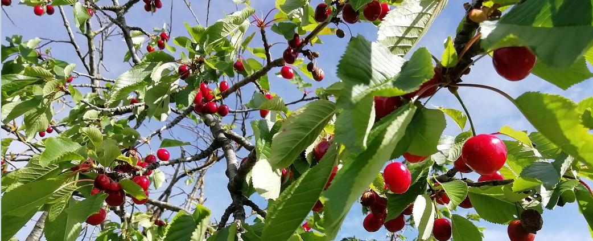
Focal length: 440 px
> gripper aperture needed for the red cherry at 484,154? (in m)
0.022 m
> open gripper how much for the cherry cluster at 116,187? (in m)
0.081 m
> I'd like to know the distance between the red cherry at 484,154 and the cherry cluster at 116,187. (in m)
0.298 m
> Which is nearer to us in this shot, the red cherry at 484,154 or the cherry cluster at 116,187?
the red cherry
